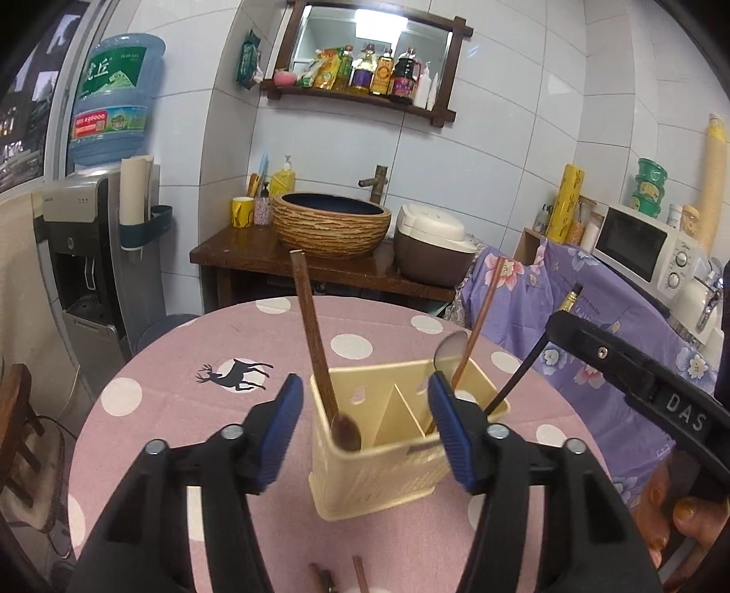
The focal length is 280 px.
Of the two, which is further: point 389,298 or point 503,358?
point 389,298

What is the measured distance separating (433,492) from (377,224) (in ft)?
2.246

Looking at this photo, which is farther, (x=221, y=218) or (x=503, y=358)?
(x=221, y=218)

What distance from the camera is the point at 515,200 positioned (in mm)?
1104

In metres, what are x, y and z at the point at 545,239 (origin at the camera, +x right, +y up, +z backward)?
(0.772, 0.287, -0.997)

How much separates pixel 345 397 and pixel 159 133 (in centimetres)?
90.8

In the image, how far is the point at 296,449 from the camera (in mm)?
281

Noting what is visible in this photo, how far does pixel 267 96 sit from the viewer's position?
838 millimetres

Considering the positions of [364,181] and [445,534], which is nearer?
[445,534]

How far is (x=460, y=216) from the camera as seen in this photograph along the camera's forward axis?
1143mm

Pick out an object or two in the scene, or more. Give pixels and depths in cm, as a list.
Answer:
- cream utensil holder (388, 475): 17.4 cm
- wooden spoon (320, 361): 17.6 cm
- round table (151, 392): 28.0 cm

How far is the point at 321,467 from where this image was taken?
184mm

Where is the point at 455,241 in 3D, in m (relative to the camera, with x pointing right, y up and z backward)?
(0.235, 0.168, -0.694)

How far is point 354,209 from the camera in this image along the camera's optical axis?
3.281 ft

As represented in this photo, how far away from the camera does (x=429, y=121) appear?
93.3cm

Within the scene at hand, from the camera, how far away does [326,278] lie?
0.745 m

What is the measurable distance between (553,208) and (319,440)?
1.360m

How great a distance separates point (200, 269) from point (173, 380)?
58.0 cm
